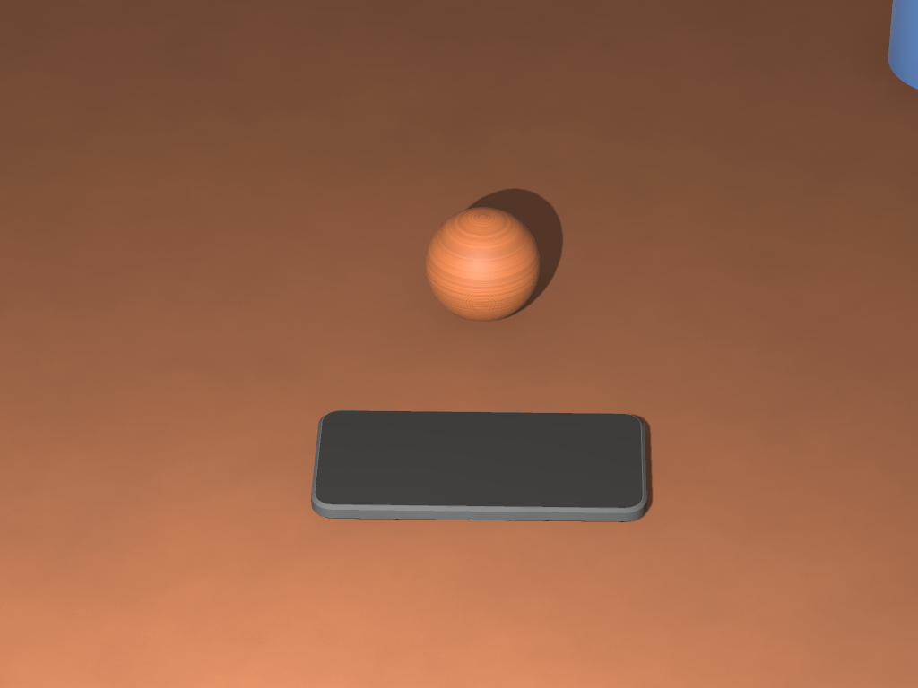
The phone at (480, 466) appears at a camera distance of 5.0ft.
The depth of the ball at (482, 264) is 5.2ft.
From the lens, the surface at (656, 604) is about 4.7ft away.
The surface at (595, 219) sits 5.5ft from the camera.
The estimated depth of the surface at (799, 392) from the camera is 5.1ft.
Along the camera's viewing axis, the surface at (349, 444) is 5.0ft out.
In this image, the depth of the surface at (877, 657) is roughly 4.6ft.
